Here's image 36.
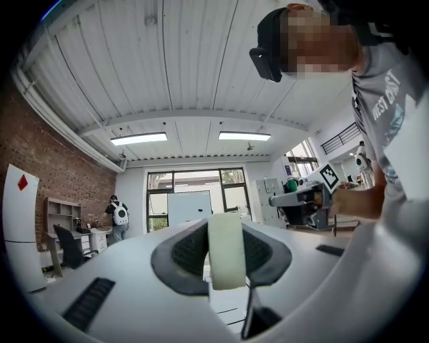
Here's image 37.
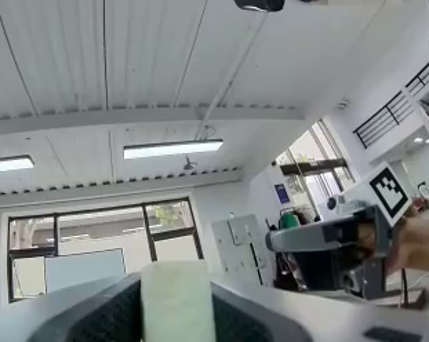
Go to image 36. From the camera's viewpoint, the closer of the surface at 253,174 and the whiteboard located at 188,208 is the whiteboard located at 188,208.
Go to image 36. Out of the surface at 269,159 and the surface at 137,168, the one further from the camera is the surface at 269,159.
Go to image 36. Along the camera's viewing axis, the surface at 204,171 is 375 cm out.
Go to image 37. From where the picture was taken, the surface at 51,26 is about 100 cm away.
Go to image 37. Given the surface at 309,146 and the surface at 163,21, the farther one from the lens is the surface at 309,146.
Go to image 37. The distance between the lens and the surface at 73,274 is 230 cm.
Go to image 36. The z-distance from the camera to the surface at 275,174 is 392 cm.
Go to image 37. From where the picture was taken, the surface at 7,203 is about 242 cm away.
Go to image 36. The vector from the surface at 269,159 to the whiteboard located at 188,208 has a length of 361 cm.
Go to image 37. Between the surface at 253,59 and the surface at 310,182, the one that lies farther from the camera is the surface at 310,182.
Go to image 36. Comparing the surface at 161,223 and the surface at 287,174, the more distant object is the surface at 287,174.
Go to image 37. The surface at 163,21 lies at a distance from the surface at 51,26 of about 83 cm.
